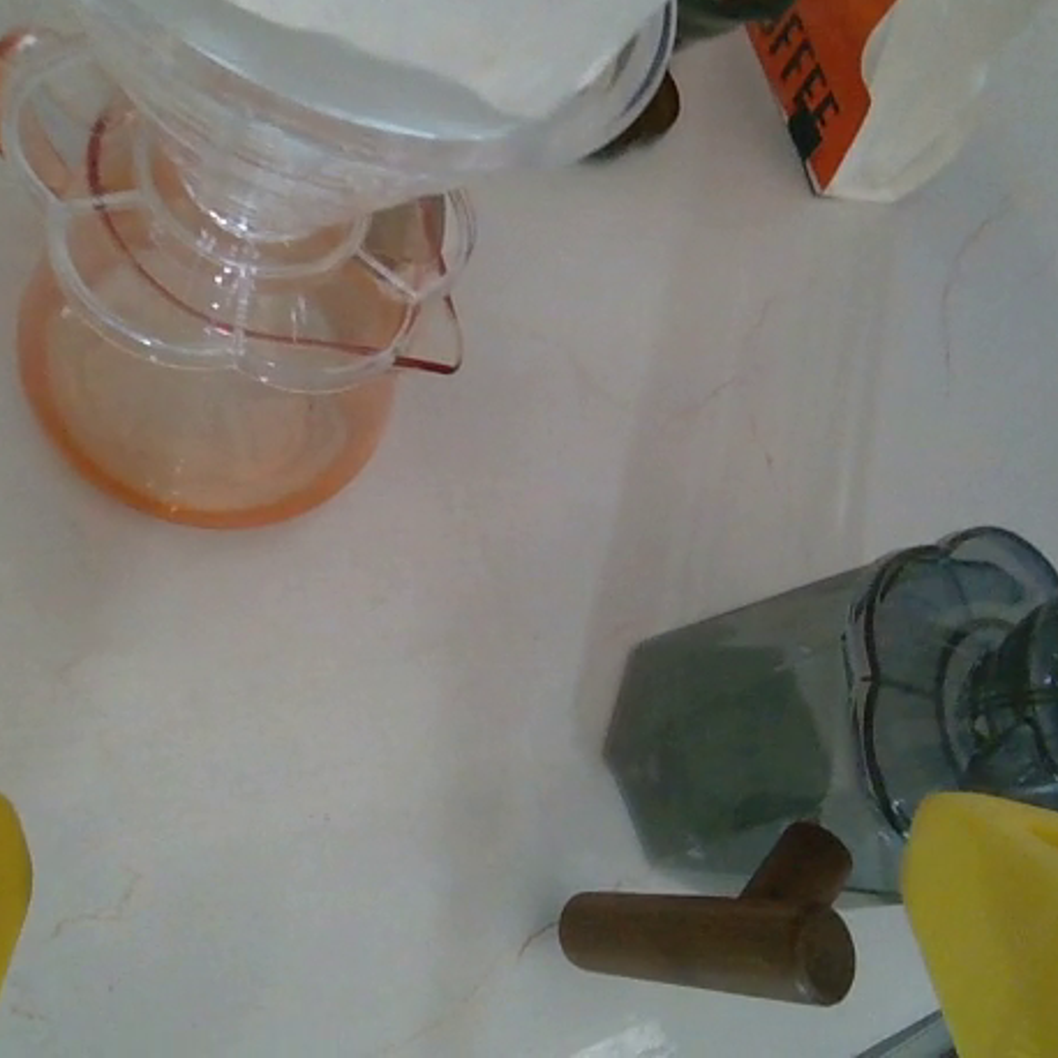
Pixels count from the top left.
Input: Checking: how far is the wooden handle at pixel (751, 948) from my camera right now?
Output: 0.186 metres.
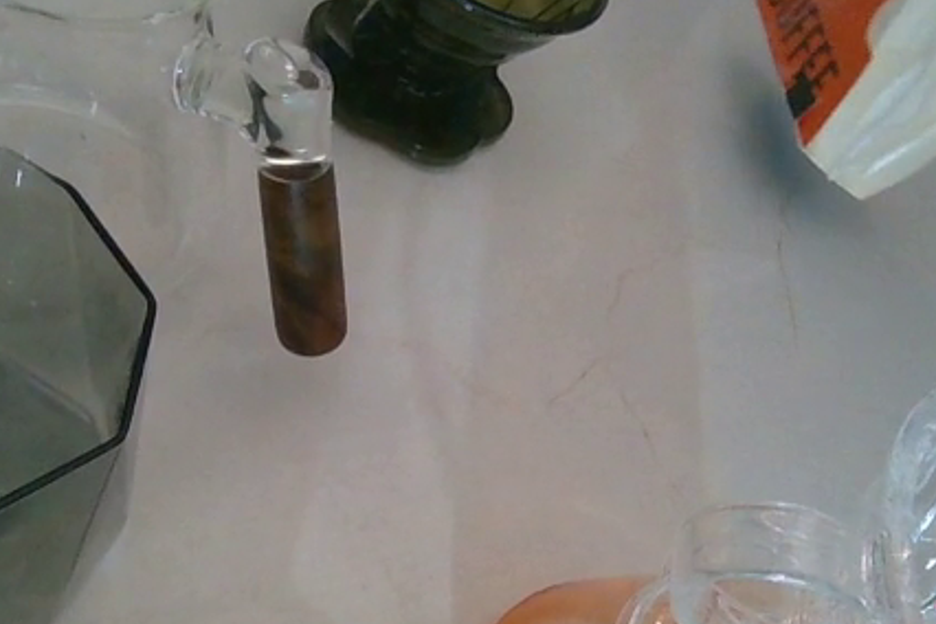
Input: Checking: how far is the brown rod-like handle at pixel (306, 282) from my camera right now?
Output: 0.243 metres.
